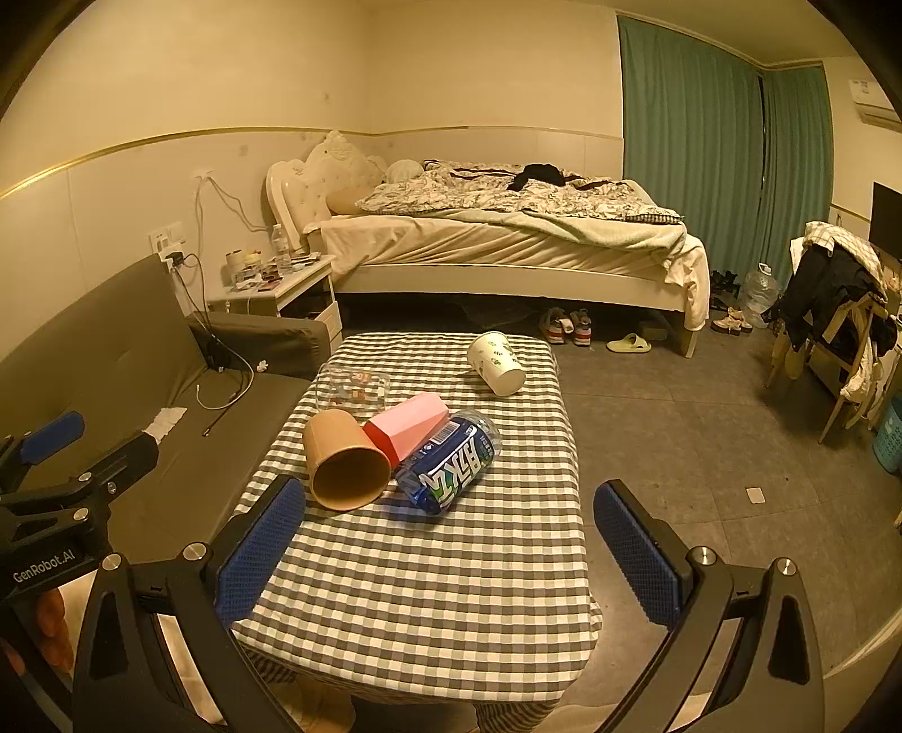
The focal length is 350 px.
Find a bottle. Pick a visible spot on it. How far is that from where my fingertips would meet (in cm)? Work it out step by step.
Where the fingertips would meet: at (453, 474), depth: about 12.9 cm
Bottle: at (437, 472), depth: about 32.1 cm
Ahead = object depth - fingertip depth = 32.1 - 12.9 = 19.2 cm
Right of the fingertips: about -1.4 cm
Down from the fingertips: about 5.2 cm
Total distance = sqrt(ahead^2 + right^2 + down^2) = sqrt(19.2^2 + (-1.4)^2 + 5.2^2) = 19.9 cm
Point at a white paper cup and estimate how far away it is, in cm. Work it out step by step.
Position in the image: (490, 354)
Edges: (477, 337), (520, 387)
Span in the image = sqrt((520 - 477)^2 + (387 - 337)^2) = 66 px
True span: about 9.9 cm
Distance = focal length * true span / span in the image = 350 * 9.9 / 66 = 52.5 cm
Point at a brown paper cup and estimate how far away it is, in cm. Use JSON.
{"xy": [349, 472], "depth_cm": 39.1}
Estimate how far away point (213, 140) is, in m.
0.94
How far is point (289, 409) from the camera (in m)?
0.85
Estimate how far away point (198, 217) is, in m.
1.00
